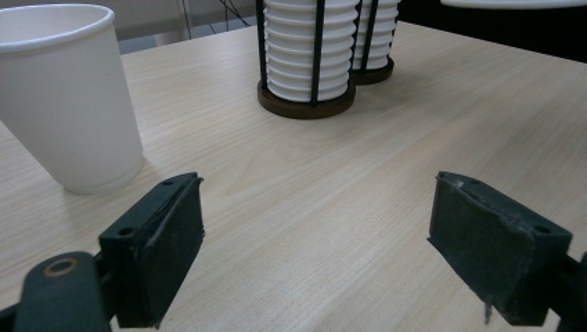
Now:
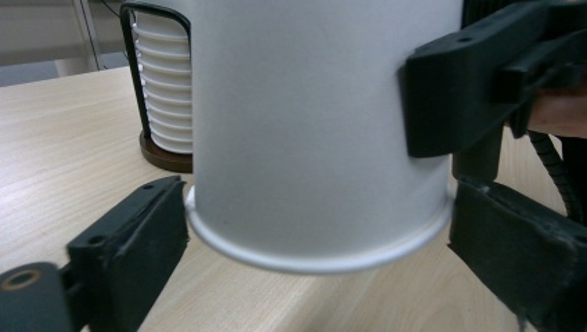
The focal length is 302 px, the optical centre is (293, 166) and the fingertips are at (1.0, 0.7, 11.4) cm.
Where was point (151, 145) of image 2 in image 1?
[268, 95]
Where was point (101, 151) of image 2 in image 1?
[222, 101]
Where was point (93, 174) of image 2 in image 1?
[218, 119]
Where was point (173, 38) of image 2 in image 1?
out of view
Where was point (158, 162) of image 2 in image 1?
[275, 109]
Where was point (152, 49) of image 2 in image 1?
[280, 2]
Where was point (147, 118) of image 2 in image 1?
[265, 70]
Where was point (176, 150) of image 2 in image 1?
[292, 98]
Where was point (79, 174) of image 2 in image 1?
[206, 119]
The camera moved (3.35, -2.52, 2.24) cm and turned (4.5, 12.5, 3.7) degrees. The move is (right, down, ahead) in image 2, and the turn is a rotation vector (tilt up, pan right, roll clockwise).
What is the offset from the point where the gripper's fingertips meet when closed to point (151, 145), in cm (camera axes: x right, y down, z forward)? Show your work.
Same point in image 1: (268, 95)
Lens distortion: small
Without the rotation = (268, 95) rotated by (-4.5, -12.5, -3.7) degrees = (196, 121)
Shift in x = 196 - 151 = 45 px
Pixels from centre = 196 - 293 = -97 px
Depth = (focal length * move right - pixels from centre * move ahead) / shift = (302 * 3.35 - (-97) * 2.24) / 45 = (1011.7 - (-217.28)) / 45 = 1228.98 / 45 = 27.3 cm
Right of the camera = (x - centre x) * depth / focal length = (151 - 293) * 27.3 / 302 = -12.8 cm
Down from the camera = (y - centre y) * depth / focal length = (145 - 166) * 27.3 / 302 = -1.9 cm
Offset = (right, down, depth) - fingertips = (-12.8, -1.9, 27.3) - (1.0, 0.7, 11.4) = (-13.8, -2.6, 15.9) cm
Would the fingertips close on that exact spot? no
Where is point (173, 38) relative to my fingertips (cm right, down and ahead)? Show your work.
Same point in image 1: out of view, so can't triangulate
Estimated depth ~ 21.2 cm
Right of the camera = (x - centre x) * depth / focal length = (173 - 293) * 21.2 / 302 = -8.4 cm
Down from the camera = (y - centre y) * depth / focal length = (38 - 166) * 21.2 / 302 = -9.0 cm
Offset = (right, down, depth) - fingertips = (-8.4, -9.0, 21.2) - (1.0, 0.7, 11.4) = (-9.4, -9.7, 9.8) cm
Would the fingertips close on that exact spot? no
